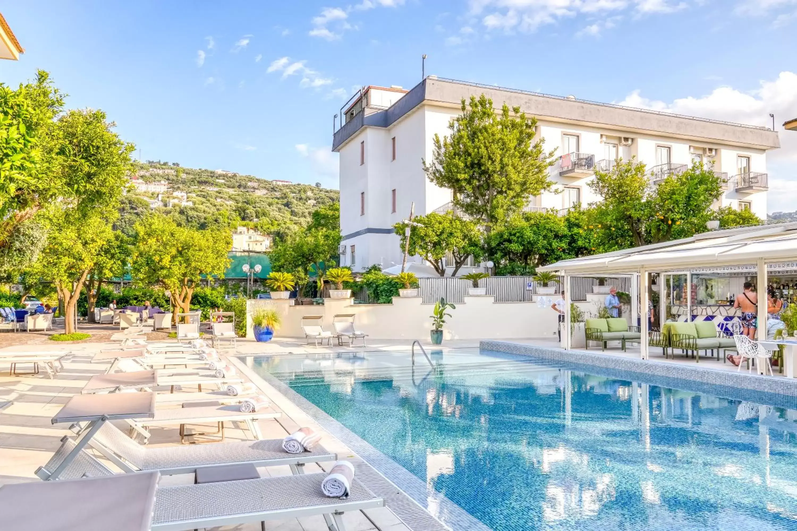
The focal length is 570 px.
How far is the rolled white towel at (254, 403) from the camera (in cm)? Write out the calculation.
Endpoints: (240, 409), (268, 401)
Actual size: about 30.2 cm
Apparent size = sqrt((268 - 240)^2 + (409 - 401)^2) = 29 px
Distance = focal length * actual size / apparent size = 570 * 30.2 / 29 = 593.6 cm
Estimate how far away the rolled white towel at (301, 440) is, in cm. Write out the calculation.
Endpoints: (286, 451), (316, 432)
Actual size: about 26.9 cm
Apparent size = sqrt((316 - 286)^2 + (451 - 432)^2) = 36 px
Distance = focal length * actual size / apparent size = 570 * 26.9 / 36 = 425.9 cm
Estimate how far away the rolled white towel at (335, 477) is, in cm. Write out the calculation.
Endpoints: (338, 460), (337, 497)
Actual size: about 21.0 cm
Apparent size = sqrt((338 - 337)^2 + (497 - 460)^2) = 37 px
Distance = focal length * actual size / apparent size = 570 * 21.0 / 37 = 323.5 cm
